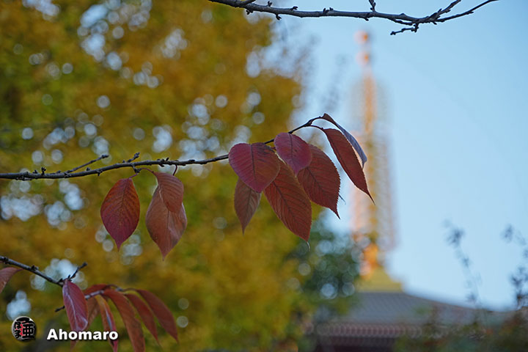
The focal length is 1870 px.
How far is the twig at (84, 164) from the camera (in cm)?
202.0
